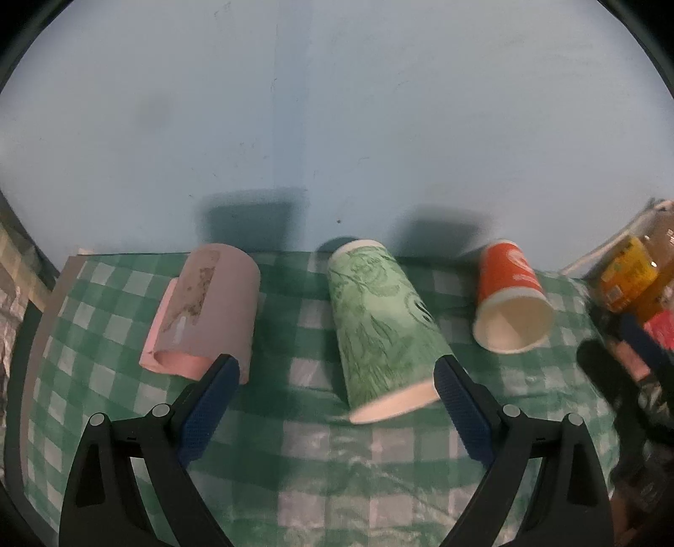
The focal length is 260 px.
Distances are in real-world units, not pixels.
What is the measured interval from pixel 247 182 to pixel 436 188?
0.164 m

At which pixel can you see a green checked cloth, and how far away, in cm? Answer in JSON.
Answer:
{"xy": [337, 483], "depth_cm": 14.9}

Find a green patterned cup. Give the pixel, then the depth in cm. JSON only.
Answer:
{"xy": [379, 324], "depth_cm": 15.3}

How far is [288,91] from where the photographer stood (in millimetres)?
137

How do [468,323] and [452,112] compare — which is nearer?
[452,112]

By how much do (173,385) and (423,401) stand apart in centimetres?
20.3

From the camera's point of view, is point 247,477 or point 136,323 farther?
point 136,323

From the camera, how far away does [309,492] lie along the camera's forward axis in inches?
5.60

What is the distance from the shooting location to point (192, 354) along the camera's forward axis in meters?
0.127

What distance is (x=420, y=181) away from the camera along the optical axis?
20.1 cm

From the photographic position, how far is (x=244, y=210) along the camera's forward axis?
22.3cm

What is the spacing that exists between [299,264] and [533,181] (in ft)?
0.837

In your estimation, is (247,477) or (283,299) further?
(283,299)

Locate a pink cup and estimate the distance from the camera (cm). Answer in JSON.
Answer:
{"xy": [210, 306], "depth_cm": 14.9}

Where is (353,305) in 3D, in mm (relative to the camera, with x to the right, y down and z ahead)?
(12, 14, 171)

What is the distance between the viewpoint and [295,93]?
139mm

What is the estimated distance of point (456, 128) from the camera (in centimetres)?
15.6

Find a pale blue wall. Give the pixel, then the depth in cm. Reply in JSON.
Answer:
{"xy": [337, 126], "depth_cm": 16.1}

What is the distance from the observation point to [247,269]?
0.622 ft

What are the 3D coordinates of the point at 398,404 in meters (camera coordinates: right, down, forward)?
(0.049, 0.094, 0.181)

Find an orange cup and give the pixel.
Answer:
(511, 298)

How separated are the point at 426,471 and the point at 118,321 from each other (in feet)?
1.034
